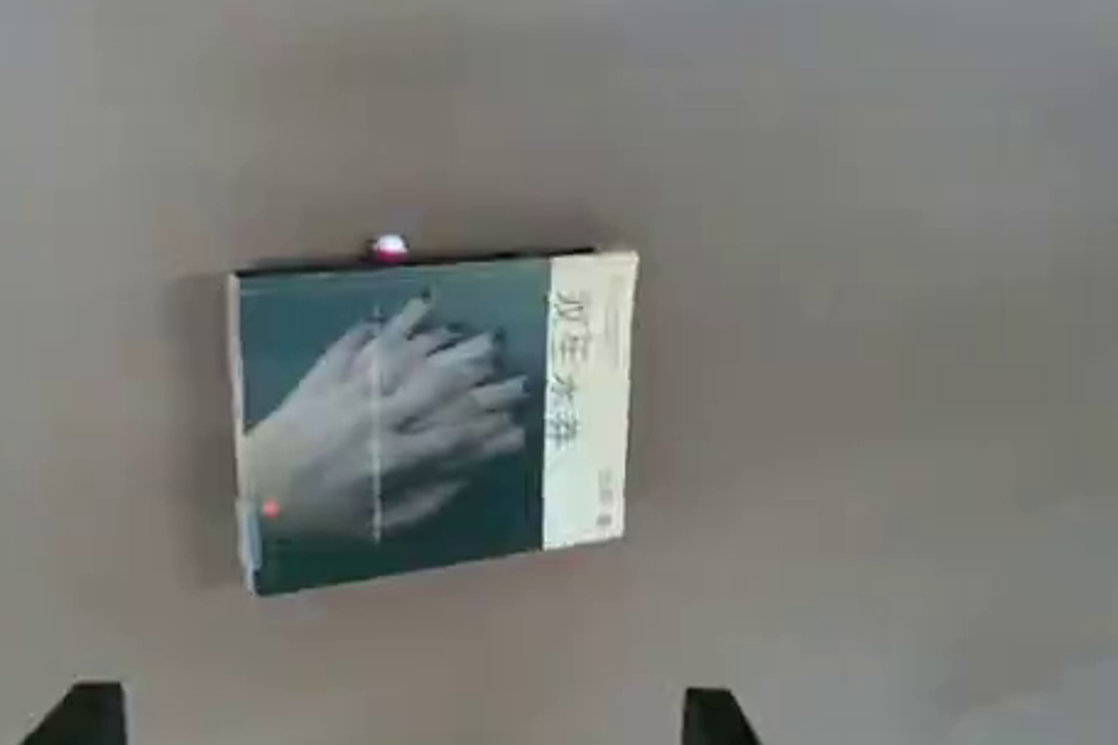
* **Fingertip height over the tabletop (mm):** 328
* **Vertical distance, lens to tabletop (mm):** 456
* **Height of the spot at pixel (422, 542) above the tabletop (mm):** 24
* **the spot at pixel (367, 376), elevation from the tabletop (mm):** 25
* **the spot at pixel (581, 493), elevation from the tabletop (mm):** 17
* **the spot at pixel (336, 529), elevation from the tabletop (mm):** 28
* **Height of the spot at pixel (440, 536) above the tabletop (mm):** 23
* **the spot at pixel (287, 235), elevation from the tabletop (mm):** 0
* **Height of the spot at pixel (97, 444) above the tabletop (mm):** 0
